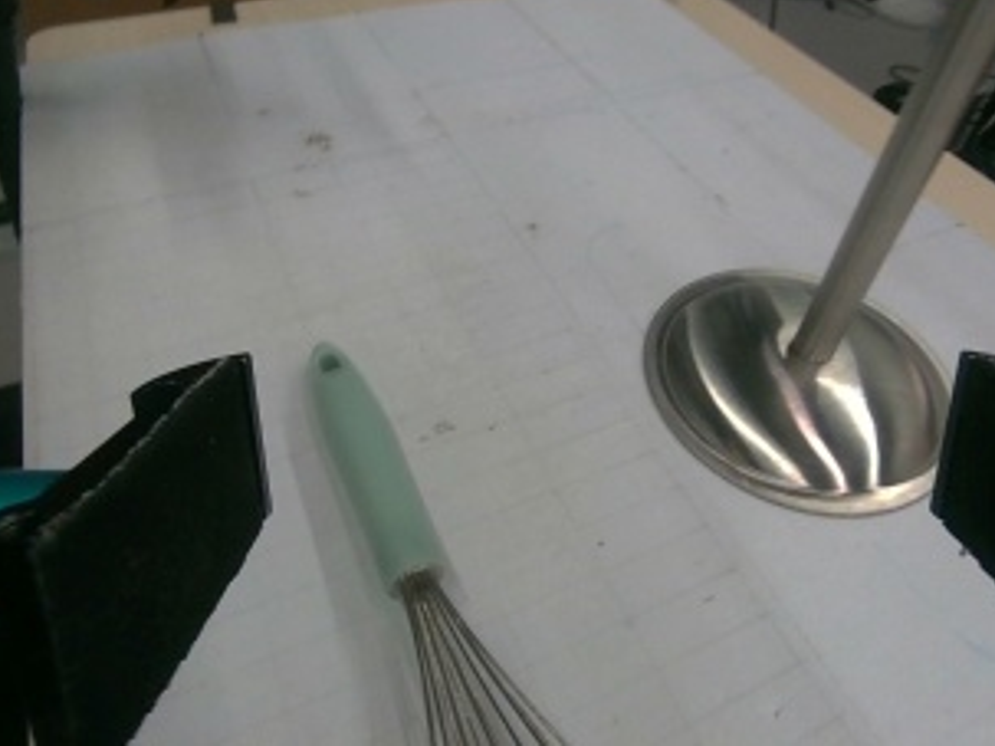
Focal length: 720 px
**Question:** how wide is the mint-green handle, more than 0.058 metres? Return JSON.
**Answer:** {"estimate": false}

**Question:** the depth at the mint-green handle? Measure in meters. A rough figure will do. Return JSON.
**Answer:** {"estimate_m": 0.28}

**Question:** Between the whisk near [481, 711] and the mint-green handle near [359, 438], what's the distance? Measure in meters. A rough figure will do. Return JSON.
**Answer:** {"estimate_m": 0.11}

